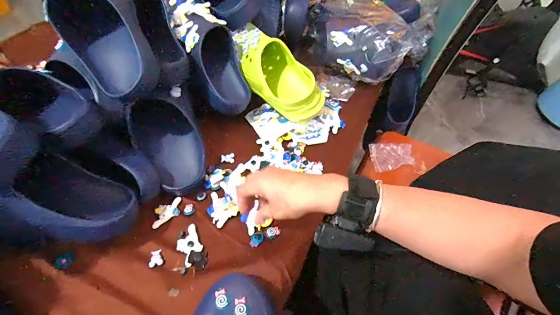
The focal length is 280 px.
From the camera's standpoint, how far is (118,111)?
46.4 cm

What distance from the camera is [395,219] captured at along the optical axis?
315mm

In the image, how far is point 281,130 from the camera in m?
0.582

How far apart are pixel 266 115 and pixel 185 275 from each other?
352mm

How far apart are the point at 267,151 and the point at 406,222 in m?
0.307

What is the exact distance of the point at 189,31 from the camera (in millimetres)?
560

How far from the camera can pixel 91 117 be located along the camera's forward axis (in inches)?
17.43

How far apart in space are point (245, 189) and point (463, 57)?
177.1 centimetres

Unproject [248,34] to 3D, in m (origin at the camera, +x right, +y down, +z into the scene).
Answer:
(-0.068, -0.269, 0.611)

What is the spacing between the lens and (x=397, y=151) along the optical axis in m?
0.761

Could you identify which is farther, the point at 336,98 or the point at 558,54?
the point at 558,54

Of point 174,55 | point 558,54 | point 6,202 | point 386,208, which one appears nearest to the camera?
point 386,208

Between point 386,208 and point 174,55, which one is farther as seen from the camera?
point 174,55

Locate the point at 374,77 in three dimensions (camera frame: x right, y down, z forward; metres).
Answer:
(0.228, -0.193, 0.672)

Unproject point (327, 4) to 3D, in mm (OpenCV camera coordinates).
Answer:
(127, -409, 749)

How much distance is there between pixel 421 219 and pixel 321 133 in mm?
308

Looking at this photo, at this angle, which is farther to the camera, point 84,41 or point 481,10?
point 481,10

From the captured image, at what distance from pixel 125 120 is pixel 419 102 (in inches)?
29.94

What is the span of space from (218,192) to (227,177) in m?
0.035

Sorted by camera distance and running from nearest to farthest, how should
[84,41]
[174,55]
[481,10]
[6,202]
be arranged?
[6,202]
[84,41]
[174,55]
[481,10]

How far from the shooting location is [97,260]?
0.435m

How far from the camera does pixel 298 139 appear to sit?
568 mm

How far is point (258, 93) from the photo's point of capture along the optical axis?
594mm
